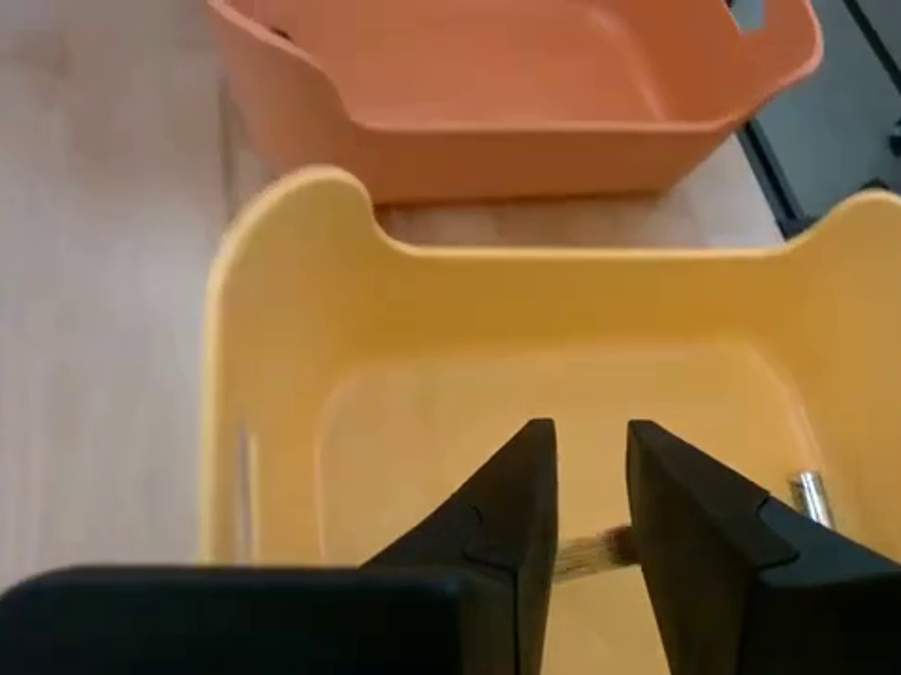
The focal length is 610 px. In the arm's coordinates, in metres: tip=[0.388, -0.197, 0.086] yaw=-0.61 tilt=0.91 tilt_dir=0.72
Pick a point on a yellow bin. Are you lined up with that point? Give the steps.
Yellow bin: at (392, 348)
Spot straight below the gripper: (487, 551)
Offset right in the image ≈ -0.036 m
Offset up in the image ≈ 0.057 m
Image right, in the arm's axes = (cos(yaw), sin(yaw)) = (cos(-0.61), sin(-0.61)) = (0.820, -0.573)
Image up, in the arm's axes = (-sin(yaw), cos(yaw)) = (0.573, 0.820)
Move = offset right × image right + offset up × image up = -0.036 × (0.820, -0.573) + 0.057 × (0.573, 0.820) = (0.003, 0.067) m
Target = tip + move = (0.388, -0.197) + (0.003, 0.067) = (0.391, -0.130) m
Length of the move = √(0.003² + 0.067²) = 0.067 m
Lined up (within 0.02 m)? 0.067 ≥ 0.02, so no
